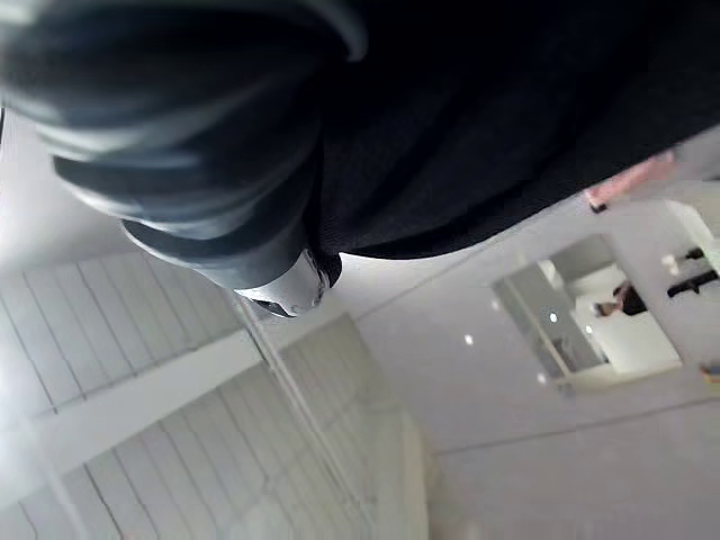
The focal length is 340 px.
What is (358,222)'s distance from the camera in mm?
76

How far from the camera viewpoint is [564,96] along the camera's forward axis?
0.06m

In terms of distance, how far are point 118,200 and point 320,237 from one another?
0.133 feet

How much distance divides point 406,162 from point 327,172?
16mm

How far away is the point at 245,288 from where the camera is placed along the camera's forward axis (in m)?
0.08

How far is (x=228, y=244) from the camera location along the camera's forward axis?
60mm

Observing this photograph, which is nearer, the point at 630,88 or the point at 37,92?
the point at 37,92

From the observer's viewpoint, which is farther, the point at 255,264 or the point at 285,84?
the point at 255,264

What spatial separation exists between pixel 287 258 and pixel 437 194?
0.04 metres

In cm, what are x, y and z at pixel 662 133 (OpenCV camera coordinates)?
(6.6, -3.1, 7.1)

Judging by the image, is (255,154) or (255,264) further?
(255,264)

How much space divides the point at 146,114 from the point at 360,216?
0.04m

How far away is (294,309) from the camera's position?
110 mm

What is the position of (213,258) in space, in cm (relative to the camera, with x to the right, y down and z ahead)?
(-2.5, -0.4, 6.1)

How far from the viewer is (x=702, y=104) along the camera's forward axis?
91 millimetres

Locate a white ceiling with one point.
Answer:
[507,449]

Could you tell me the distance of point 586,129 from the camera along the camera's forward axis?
0.07 metres

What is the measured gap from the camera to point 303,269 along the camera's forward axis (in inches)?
3.27
